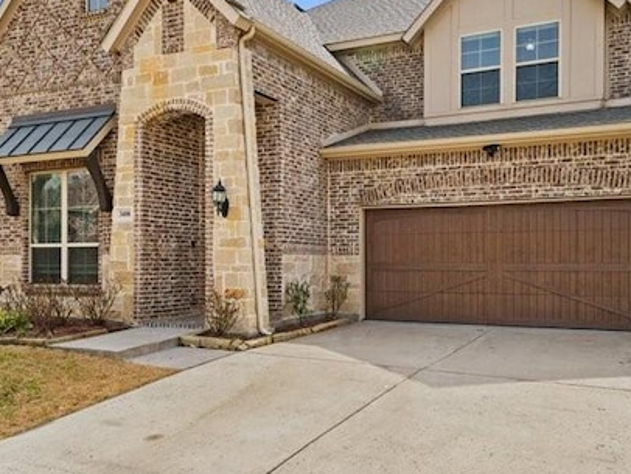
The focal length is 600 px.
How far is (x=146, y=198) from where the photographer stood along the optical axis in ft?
37.8

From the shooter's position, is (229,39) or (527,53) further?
(527,53)

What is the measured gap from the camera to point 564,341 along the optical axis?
9.88 metres

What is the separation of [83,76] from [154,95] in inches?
104

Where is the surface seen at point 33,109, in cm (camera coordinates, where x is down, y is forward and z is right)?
(-284, 1337, -628)

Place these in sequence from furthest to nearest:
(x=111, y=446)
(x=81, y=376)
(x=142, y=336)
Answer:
1. (x=142, y=336)
2. (x=81, y=376)
3. (x=111, y=446)

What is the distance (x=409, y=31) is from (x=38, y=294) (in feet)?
32.3

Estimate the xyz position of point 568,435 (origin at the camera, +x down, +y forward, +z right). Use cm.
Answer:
(180, 545, 229)

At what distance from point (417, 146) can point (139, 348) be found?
653cm

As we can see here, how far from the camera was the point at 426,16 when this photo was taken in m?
13.4

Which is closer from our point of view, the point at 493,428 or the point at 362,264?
the point at 493,428

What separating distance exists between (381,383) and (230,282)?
152 inches

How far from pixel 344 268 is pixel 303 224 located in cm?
147

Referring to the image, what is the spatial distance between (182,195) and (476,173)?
19.8ft

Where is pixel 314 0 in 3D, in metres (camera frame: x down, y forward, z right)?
(-7.49, 18.79, -0.02)

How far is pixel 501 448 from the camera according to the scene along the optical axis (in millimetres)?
5211

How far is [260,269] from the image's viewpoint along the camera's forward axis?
1032cm

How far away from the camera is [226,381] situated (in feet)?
25.1

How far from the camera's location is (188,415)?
643cm

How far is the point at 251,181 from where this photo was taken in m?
10.3

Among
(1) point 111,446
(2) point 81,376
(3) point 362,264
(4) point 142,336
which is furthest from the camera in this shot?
(3) point 362,264

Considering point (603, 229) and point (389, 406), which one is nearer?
point (389, 406)

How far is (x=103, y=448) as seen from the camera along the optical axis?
5611 millimetres
